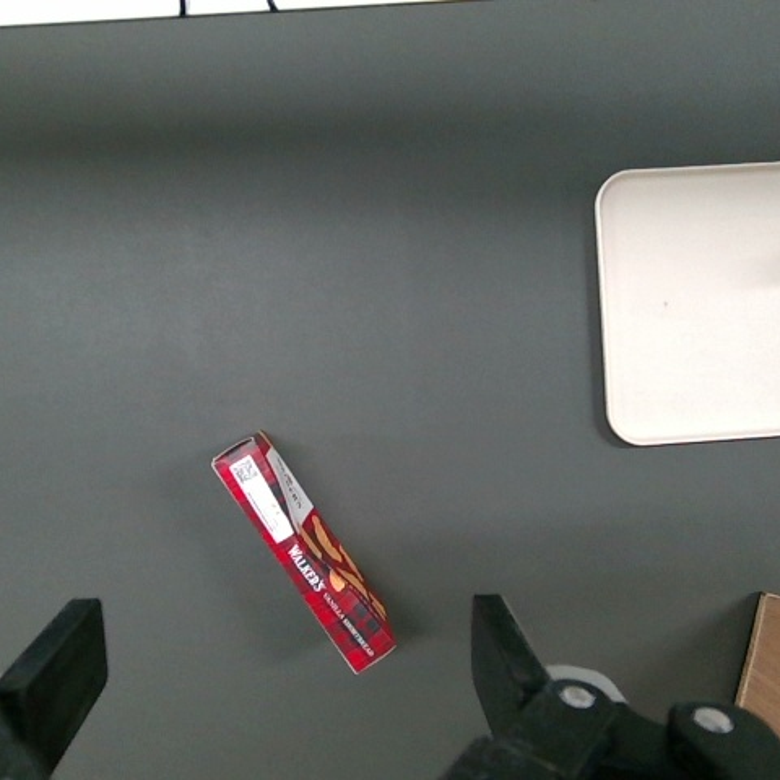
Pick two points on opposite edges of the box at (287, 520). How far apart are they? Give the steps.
True span ≈ 21.0 cm
Edges: (235, 445), (381, 657)
Span in pixels = √((381 - 235)² + (657 - 445)²) = 257 px
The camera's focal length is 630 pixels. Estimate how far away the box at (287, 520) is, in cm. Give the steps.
Depth = focal length × true span / span in pixels = 630 × 21.0 / 257 = 51.5 cm
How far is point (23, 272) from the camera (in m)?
0.607
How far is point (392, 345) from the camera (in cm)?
61.3
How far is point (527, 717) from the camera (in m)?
0.099
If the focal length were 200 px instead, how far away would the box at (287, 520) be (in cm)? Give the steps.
Depth = focal length × true span / span in pixels = 200 × 21.0 / 257 = 16.3 cm
